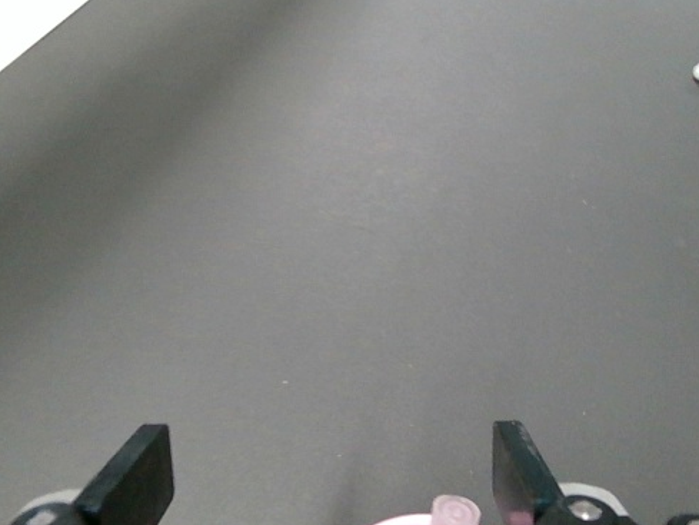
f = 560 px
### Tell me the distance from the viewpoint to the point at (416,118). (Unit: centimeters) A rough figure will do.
46 centimeters.

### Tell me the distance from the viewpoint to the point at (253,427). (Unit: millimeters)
309 millimeters.

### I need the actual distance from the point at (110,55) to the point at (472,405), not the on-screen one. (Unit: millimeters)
451 millimeters.

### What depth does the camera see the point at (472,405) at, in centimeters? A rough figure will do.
32 centimeters.

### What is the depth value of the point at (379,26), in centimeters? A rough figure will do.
55 centimeters.

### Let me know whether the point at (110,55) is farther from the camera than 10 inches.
Yes.

